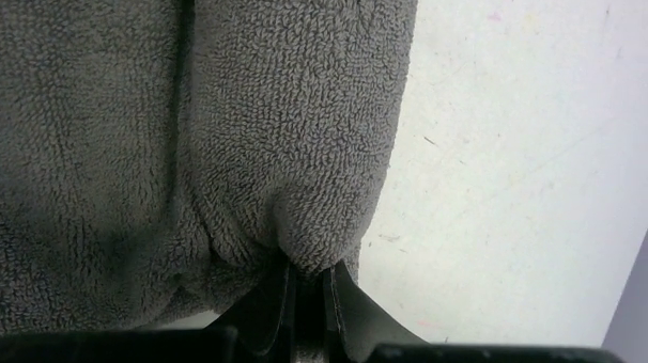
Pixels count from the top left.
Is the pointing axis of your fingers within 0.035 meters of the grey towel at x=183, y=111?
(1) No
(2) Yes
(1)

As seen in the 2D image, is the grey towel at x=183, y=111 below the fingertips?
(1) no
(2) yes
(1)

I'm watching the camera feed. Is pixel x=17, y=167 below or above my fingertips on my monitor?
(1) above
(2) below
(1)

